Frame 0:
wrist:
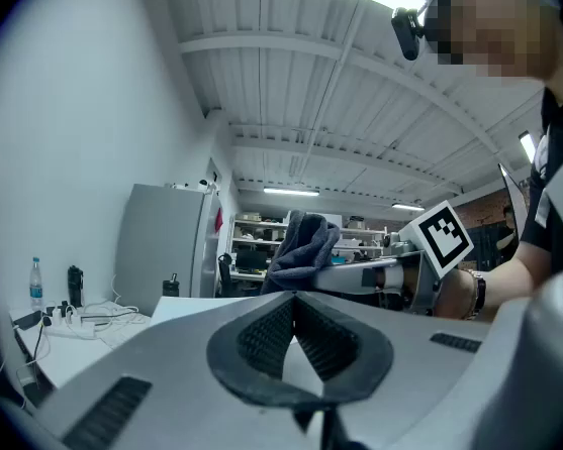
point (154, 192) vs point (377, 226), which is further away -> Point (377, 226).
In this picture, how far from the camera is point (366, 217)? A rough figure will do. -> Approximately 393 cm.
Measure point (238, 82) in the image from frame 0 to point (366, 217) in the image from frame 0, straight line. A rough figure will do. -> Approximately 416 cm.
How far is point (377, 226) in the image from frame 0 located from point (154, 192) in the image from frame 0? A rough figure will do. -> Approximately 493 cm.
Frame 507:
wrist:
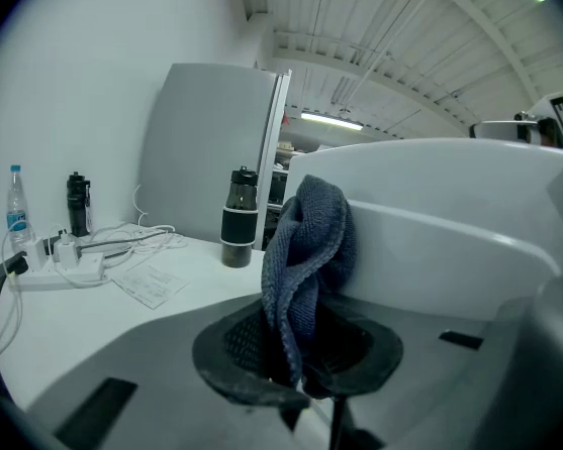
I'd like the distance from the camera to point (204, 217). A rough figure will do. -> Approximately 58 cm.
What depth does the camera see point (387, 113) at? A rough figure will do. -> Approximately 208 cm.
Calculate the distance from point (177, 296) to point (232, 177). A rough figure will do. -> Approximately 29 cm.
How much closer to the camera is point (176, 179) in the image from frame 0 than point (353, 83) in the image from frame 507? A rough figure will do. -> 32 cm.
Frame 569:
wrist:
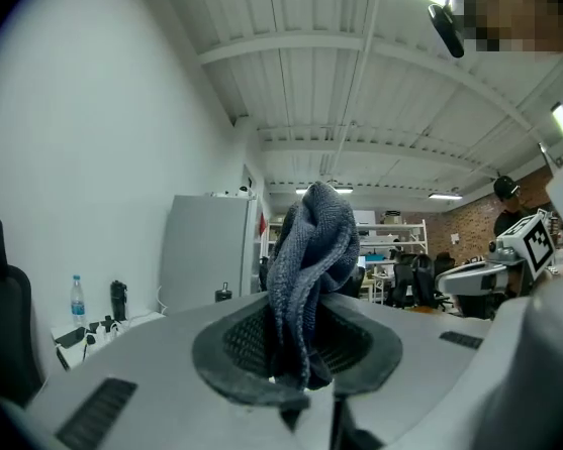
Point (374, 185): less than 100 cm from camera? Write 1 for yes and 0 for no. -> 0
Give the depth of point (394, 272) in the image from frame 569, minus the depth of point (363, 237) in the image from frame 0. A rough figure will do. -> -197 cm.
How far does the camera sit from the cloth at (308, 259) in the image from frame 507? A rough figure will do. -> Approximately 9 cm.
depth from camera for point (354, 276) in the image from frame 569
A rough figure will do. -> Approximately 156 cm.
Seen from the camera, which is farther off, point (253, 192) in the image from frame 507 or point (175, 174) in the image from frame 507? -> Point (175, 174) in the image from frame 507.
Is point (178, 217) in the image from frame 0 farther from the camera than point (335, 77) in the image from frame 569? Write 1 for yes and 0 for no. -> 0
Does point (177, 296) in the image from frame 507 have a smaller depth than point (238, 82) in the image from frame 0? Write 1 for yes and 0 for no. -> 1
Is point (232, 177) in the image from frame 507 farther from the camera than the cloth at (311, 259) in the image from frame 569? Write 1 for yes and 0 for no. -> 1
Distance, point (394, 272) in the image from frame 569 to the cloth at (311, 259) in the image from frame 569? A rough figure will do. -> Approximately 275 cm.
